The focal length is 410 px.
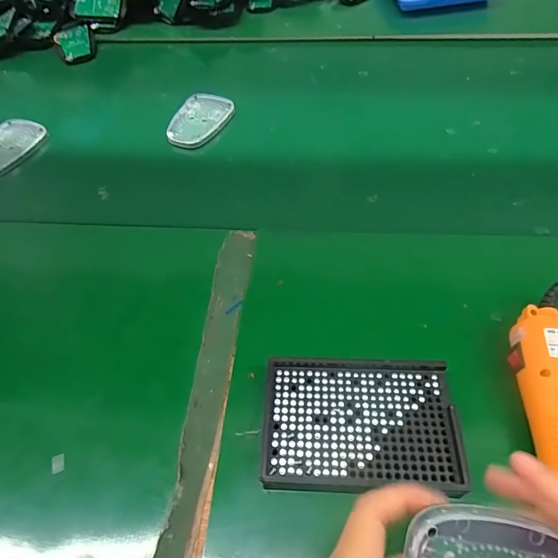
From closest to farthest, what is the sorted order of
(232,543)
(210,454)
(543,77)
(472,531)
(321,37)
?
(472,531) < (232,543) < (210,454) < (543,77) < (321,37)

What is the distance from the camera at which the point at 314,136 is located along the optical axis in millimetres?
532

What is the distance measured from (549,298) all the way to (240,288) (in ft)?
0.869

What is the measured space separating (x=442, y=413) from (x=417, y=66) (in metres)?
0.516

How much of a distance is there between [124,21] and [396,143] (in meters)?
0.523

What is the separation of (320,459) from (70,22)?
2.662 feet

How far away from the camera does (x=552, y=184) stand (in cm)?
45.6

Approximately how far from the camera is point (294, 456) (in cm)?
28.9

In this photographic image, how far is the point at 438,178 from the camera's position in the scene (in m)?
0.480

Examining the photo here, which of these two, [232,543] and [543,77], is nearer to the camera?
[232,543]

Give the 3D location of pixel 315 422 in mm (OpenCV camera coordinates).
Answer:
(27, 105, 303)

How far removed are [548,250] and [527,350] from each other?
15.6 centimetres

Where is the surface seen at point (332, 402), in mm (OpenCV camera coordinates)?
(40, 93, 311)

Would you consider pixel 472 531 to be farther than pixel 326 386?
No

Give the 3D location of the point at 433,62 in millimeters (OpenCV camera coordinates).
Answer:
(227, -318, 608)

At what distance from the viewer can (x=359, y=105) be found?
565 millimetres

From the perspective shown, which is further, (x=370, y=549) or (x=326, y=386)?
(x=326, y=386)

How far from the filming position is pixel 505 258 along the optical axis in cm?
40.8

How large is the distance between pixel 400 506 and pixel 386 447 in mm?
109

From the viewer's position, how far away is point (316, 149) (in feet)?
1.704

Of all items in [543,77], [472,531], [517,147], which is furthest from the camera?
[543,77]

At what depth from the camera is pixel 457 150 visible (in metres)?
0.507

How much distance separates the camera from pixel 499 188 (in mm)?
457
